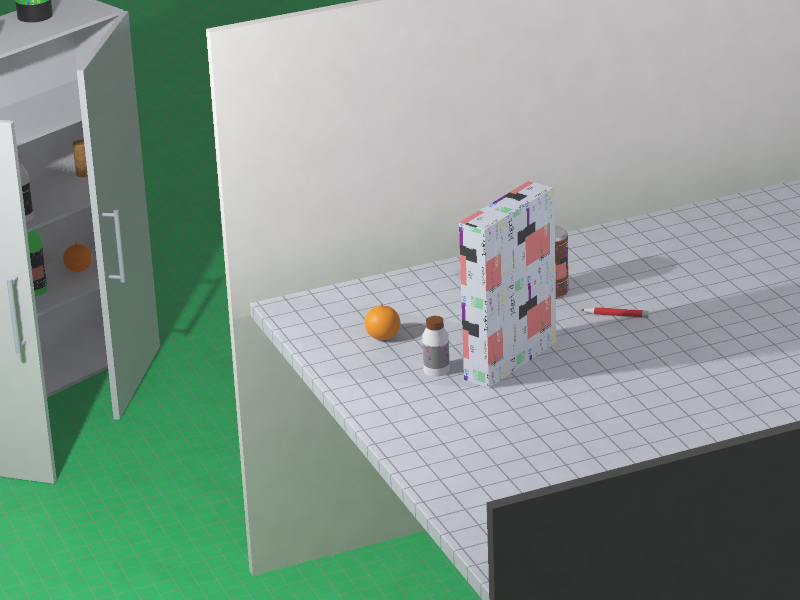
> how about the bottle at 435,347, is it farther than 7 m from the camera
no
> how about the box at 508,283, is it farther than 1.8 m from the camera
yes
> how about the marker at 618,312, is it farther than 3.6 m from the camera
yes
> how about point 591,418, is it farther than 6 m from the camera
no
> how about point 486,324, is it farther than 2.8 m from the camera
yes
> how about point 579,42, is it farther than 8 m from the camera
no
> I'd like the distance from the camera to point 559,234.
approximately 4.59 m
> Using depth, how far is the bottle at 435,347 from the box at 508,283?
approximately 0.17 m
